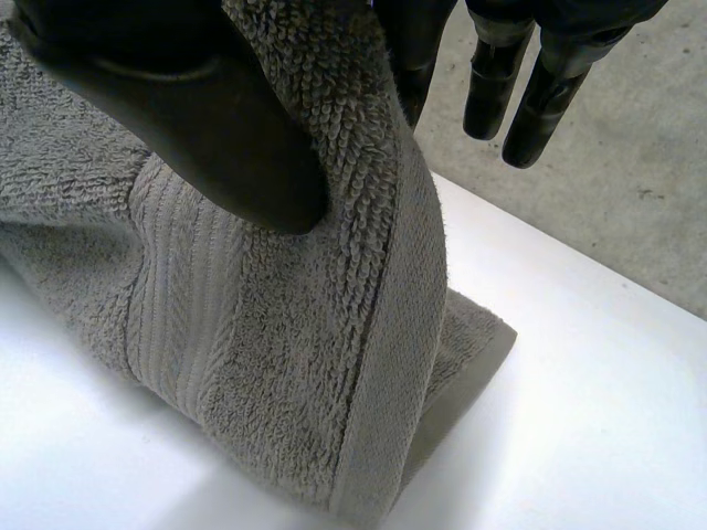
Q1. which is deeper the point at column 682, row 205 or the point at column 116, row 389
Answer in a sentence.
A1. Between the point at column 116, row 389 and the point at column 682, row 205, the one that lies farther from the camera is the point at column 682, row 205.

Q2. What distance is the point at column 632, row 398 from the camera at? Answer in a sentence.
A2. The camera depth at the point at column 632, row 398 is 39cm.

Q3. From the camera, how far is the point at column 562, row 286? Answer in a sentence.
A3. In camera coordinates, the point at column 562, row 286 has a depth of 51cm.

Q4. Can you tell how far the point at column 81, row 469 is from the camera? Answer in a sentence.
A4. Along the camera's viewing axis, the point at column 81, row 469 is 22cm out.

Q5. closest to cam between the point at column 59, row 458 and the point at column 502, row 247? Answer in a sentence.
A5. Comparing the point at column 59, row 458 and the point at column 502, row 247, the smaller distance from the camera belongs to the point at column 59, row 458.

